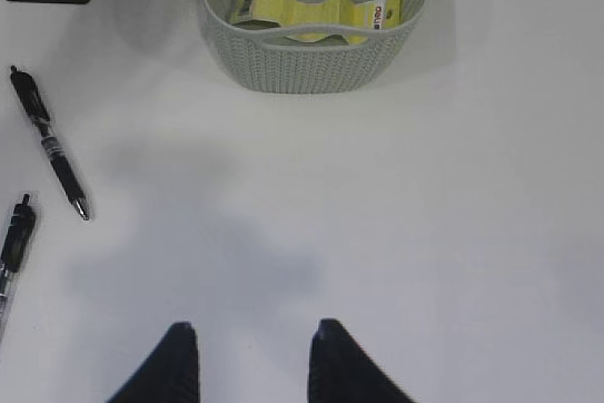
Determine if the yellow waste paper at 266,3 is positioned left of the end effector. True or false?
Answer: False.
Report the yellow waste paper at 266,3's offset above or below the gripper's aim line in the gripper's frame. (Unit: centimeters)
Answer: Move the gripper 5.0 cm up.
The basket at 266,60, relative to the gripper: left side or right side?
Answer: The basket at 266,60? right.
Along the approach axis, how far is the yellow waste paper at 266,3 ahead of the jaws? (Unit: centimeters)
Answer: Approx. 37.0 cm.
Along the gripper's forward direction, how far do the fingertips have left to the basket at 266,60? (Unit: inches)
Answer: 11.4 in or so.
